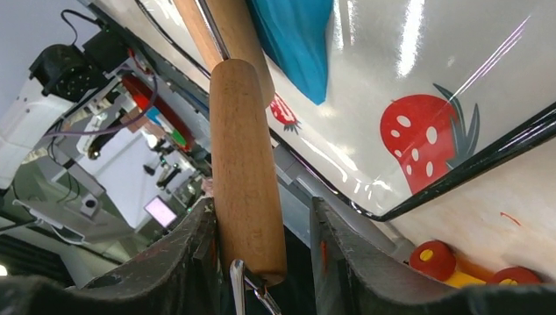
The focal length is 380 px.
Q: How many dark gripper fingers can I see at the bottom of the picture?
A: There are two dark gripper fingers.
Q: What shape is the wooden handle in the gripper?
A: A long, rounded cylinder
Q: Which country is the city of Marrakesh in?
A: Marrakesh is in Morocco.
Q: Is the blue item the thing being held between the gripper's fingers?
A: No, it isn't.
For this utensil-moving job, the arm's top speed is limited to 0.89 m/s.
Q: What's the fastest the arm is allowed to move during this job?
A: The arm may move at up to 0.89 m/s.
Q: Depth reading at the spot at (289, 0)?
A: The camera is 155 mm from the spot at (289, 0).
